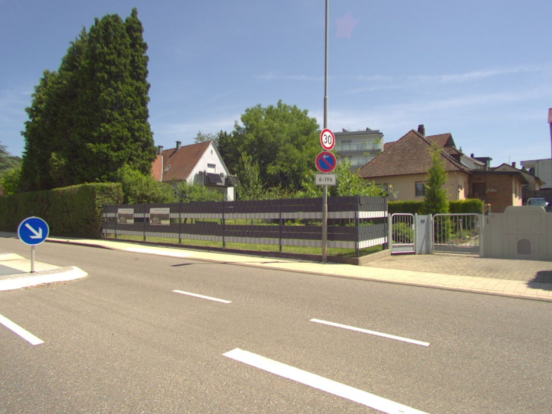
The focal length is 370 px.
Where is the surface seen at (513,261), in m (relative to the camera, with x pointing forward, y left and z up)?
(10.48, -6.51, -1.46)

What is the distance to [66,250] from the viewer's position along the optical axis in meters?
15.1

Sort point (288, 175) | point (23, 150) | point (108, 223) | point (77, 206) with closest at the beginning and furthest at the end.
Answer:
point (108, 223)
point (77, 206)
point (23, 150)
point (288, 175)

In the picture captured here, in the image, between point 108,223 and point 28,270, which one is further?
point 108,223

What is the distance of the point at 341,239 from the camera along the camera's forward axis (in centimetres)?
1015

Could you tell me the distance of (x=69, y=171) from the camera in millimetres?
22480

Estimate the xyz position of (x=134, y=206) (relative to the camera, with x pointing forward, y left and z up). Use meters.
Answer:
(19.97, 7.86, 0.04)

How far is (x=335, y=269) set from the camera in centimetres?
951

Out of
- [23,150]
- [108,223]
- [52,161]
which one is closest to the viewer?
[108,223]

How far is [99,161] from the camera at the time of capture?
21.3m

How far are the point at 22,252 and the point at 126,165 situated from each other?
8.65 metres

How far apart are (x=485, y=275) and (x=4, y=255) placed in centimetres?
1526

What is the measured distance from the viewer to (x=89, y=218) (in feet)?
61.2

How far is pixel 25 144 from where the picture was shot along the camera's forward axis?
2800cm

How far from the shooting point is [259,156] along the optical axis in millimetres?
46654

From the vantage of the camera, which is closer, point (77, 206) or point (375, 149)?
point (77, 206)

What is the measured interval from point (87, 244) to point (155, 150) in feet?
31.4

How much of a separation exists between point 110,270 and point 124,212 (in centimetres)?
786

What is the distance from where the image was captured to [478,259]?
36.7ft

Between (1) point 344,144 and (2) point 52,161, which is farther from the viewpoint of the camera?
(1) point 344,144

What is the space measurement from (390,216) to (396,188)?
69.1 ft

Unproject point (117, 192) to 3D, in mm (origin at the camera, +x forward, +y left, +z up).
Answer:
(19281, 8544, 776)

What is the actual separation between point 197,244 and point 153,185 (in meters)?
7.24
